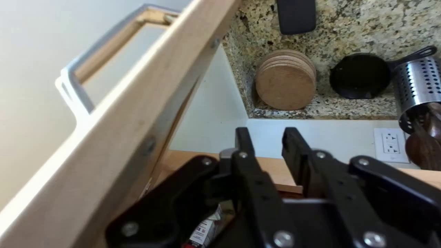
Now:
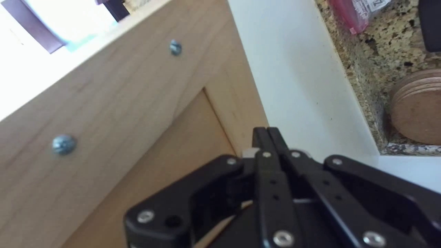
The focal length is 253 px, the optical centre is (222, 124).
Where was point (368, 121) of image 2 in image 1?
[239, 88]
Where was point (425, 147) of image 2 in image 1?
[278, 112]
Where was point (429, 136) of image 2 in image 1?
[280, 103]
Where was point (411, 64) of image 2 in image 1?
[272, 43]
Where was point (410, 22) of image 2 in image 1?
[271, 6]
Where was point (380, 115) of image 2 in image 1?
[249, 85]
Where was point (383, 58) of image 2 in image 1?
[253, 35]
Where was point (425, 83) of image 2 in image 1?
[279, 60]
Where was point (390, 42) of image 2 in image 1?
[257, 22]
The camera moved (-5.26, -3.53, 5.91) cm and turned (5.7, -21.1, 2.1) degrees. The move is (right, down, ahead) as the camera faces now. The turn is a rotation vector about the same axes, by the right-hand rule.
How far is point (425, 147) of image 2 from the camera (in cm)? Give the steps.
Same point in image 1: (278, 112)
Lens distortion: small
With the camera's turn undone = (278, 112) rotated by (-5.7, 21.1, -2.1) degrees = (390, 133)
Disparity in x = 390 - 425 = -35 px
Pixels from centre = 390 - 222 = 168 px
Depth = (focal length * move right - pixels from centre * move ahead) / disparity = (253 * (-5.26) - 168 * 5.91) / (-35) = (-1330.78 - 992.88) / (-35) = -2323.66 / (-35) = 66.4 cm
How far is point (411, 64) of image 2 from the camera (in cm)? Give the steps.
Same point in image 1: (272, 43)
Lens distortion: small
With the camera's turn undone = (272, 43) rotated by (-5.7, 21.1, -2.1) degrees = (375, 56)
Disparity in x = 375 - 411 = -36 px
Pixels from centre = 375 - 222 = 153 px
Depth = (focal length * move right - pixels from centre * move ahead) / disparity = (253 * (-5.26) - 153 * 5.91) / (-36) = (-1330.78 - 904.23) / (-36) = -2235.01 / (-36) = 62.1 cm
